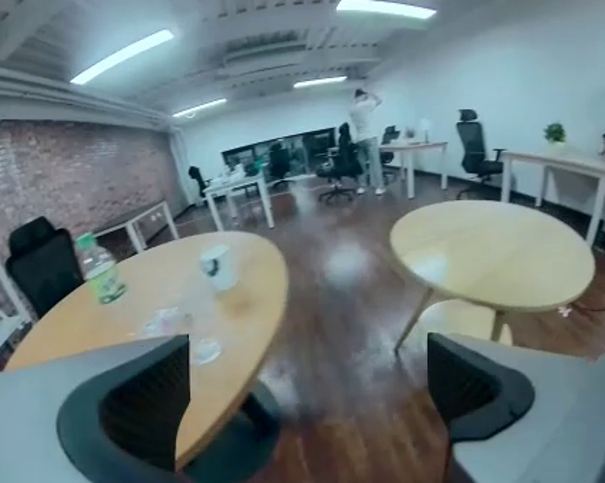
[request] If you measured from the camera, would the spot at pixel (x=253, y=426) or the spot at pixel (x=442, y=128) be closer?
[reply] spot at pixel (x=253, y=426)
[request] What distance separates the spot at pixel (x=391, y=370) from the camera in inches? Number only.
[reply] 35.6
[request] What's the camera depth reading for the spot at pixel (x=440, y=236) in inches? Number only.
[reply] 21.8
